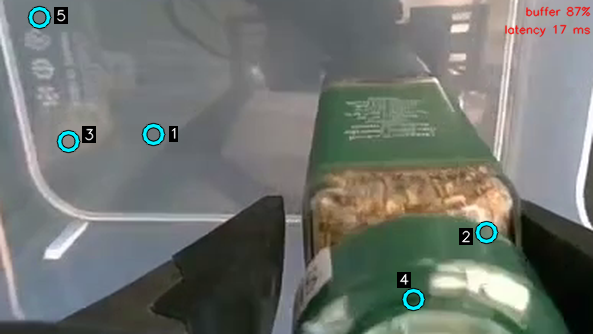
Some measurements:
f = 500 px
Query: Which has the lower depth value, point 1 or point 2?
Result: point 2
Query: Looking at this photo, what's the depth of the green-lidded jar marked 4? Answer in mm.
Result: about 71 millimeters
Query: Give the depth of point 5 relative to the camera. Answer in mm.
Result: about 171 millimeters
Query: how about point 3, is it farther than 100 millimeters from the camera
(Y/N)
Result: Y
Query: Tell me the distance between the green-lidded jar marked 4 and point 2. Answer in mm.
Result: about 18 millimeters
